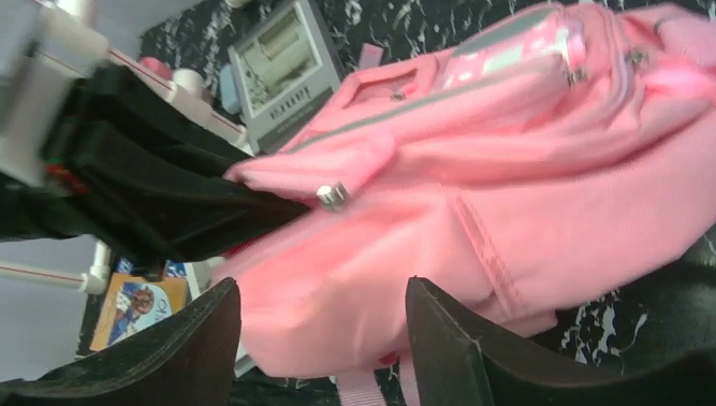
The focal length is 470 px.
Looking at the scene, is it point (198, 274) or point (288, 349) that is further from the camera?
point (198, 274)

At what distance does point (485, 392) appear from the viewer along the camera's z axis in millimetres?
70

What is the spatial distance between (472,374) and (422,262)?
13.5 centimetres

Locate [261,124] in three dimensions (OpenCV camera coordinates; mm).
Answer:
(-135, -109, 648)

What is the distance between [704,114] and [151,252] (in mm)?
283

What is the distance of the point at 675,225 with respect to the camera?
217mm

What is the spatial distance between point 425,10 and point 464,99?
0.43 metres

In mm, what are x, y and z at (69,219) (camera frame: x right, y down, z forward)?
(-137, 8, 211)

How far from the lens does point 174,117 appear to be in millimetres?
232

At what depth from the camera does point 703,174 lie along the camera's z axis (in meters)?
0.22

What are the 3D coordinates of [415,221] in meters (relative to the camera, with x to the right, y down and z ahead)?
(0.026, 0.009, 0.215)

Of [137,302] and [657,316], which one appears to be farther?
[137,302]

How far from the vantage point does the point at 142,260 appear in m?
0.24

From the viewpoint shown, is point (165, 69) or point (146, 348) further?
point (165, 69)

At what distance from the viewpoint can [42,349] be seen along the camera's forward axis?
2.618 ft

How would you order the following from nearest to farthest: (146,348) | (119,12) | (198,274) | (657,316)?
(146,348)
(657,316)
(198,274)
(119,12)

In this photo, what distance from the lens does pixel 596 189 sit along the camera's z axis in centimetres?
21.6

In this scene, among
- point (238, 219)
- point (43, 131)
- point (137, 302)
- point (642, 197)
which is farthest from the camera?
point (137, 302)

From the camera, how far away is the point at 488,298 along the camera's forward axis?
0.718ft

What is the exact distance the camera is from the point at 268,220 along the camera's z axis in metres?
0.25

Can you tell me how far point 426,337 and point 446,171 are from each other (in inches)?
4.85

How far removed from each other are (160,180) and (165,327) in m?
0.14

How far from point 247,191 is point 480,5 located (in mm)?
447
